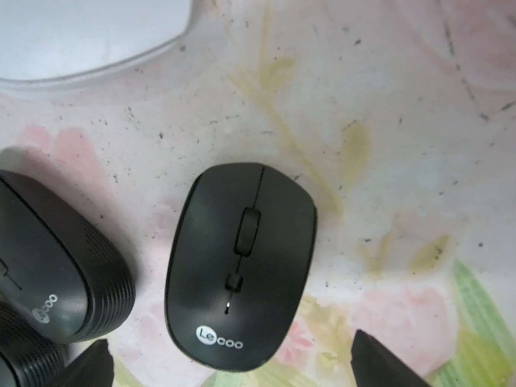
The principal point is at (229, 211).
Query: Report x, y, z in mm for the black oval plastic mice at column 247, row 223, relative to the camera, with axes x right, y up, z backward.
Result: (7, -6, -101)
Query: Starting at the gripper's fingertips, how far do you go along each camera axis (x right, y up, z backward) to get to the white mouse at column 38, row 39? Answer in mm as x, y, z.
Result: (-61, 100, 15)
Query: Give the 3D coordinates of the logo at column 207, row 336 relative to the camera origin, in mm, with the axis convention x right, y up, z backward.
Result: (-10, -54, -114)
